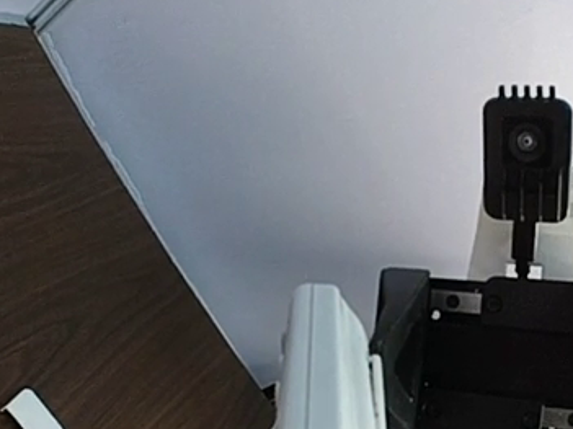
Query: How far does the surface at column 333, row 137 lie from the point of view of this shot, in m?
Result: 0.734 meters
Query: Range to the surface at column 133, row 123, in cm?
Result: 80.1 centimeters
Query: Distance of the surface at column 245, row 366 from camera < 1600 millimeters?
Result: yes
